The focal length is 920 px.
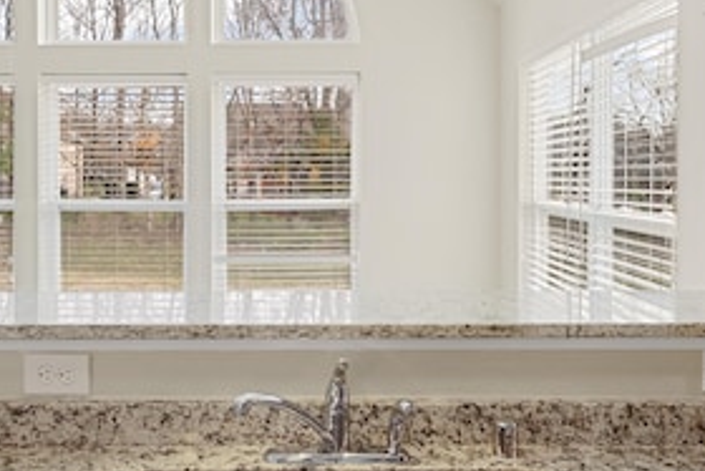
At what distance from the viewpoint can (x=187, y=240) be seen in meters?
5.24

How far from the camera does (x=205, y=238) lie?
5.23 meters

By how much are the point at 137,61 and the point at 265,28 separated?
2.47 ft

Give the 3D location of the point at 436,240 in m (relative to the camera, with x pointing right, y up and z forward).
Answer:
(0.49, -0.03, 5.36)

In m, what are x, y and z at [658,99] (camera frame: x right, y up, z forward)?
(0.97, 0.43, 2.91)

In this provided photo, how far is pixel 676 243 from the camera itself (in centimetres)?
274

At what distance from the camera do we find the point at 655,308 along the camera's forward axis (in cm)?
178

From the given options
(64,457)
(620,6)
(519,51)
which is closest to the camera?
(64,457)

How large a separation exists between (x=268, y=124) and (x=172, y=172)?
61 cm

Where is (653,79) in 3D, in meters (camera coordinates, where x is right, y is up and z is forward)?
(0.96, 0.50, 2.93)

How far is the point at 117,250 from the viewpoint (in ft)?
17.3

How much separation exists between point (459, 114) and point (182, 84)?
5.25ft

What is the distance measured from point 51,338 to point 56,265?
12.5 feet

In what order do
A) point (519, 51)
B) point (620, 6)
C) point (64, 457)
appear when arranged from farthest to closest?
point (519, 51)
point (620, 6)
point (64, 457)

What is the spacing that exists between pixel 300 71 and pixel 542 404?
3.81 metres

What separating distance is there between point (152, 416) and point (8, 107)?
4047mm

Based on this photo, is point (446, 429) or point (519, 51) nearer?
point (446, 429)

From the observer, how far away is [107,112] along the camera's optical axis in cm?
522

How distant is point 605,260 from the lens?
348cm

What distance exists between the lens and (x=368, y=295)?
6.46ft

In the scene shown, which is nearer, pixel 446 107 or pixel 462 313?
pixel 462 313

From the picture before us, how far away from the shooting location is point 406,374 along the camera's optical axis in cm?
166

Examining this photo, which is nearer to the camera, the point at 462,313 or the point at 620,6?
the point at 462,313
